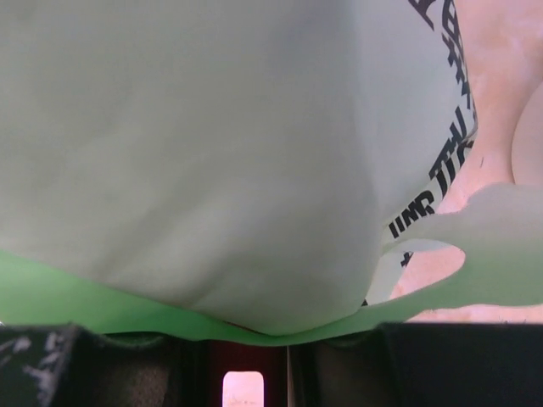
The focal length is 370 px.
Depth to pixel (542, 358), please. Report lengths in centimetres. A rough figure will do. Roughly 3 cm from the viewpoint.
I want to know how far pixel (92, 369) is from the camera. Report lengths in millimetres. 38 mm from the camera.
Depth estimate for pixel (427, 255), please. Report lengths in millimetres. Pixel (427, 255) sits about 284 mm away.
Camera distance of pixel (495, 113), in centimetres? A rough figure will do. Maybe 27 cm.
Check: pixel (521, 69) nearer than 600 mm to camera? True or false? True.
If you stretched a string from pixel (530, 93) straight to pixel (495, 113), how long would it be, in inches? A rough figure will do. Best guess: 1 in.
